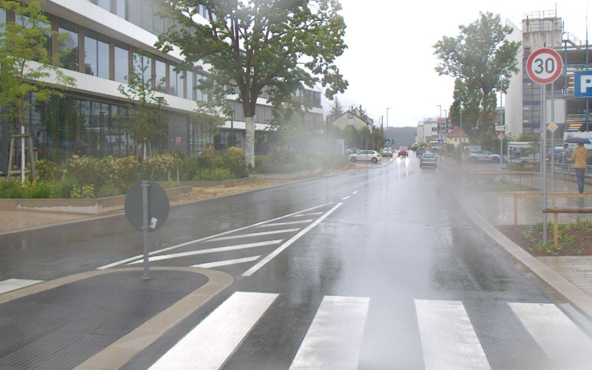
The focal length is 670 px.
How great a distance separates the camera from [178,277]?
7776 millimetres

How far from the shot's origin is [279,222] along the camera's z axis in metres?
14.5

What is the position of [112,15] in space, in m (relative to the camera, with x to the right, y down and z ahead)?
(-12.81, -11.26, 47.28)

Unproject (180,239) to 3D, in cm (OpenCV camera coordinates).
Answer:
(-191, 86, 1128)

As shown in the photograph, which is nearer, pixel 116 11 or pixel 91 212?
pixel 91 212

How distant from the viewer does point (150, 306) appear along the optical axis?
21.4 ft

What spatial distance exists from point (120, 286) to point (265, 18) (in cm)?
3211

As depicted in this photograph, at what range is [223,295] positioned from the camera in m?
7.06

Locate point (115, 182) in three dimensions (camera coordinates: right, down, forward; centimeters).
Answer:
(-543, -8, 2055)

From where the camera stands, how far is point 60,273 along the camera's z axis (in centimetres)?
804

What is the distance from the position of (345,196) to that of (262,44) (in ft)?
48.8

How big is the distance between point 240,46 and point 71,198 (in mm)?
24619

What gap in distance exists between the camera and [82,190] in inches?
774

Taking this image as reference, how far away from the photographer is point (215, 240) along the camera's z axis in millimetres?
11198

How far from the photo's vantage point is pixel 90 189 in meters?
17.2

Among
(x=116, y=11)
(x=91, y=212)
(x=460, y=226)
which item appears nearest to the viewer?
(x=460, y=226)

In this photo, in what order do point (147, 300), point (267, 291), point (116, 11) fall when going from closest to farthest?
point (147, 300) → point (267, 291) → point (116, 11)

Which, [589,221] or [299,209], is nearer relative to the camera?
[589,221]

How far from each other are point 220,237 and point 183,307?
199 inches

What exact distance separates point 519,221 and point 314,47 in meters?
22.6

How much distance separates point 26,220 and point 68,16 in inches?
1339

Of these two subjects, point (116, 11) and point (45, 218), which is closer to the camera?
point (45, 218)

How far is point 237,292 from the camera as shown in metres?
7.23
